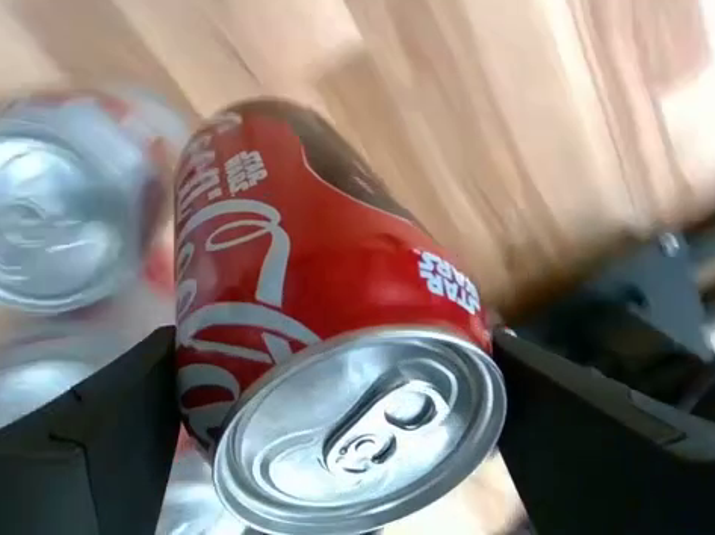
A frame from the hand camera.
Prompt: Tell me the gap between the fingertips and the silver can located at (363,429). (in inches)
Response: 0.9

